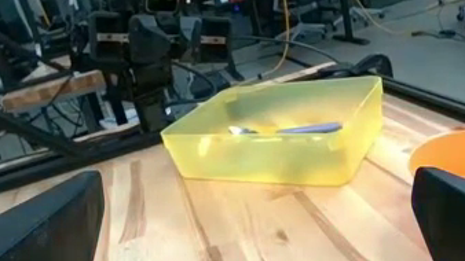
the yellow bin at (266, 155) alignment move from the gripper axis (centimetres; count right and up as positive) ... 3.3, -16.3
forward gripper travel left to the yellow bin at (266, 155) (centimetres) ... 37.2
